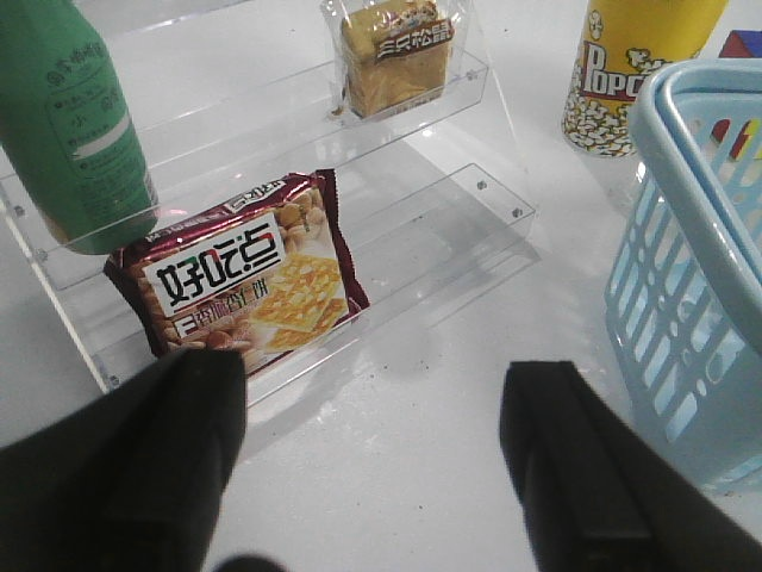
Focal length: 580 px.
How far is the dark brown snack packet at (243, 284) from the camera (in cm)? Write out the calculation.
Physical span ≈ 13.5 cm
Opposite edges: (145, 328), (343, 240)
Apparent span = √((343 - 145)² + (328 - 240)²) = 217 px
Distance = focal length × physical span / apparent span = 580 × 13.5 / 217 = 36.1 cm
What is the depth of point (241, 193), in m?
0.368
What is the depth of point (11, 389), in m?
0.405
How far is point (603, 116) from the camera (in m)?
0.558
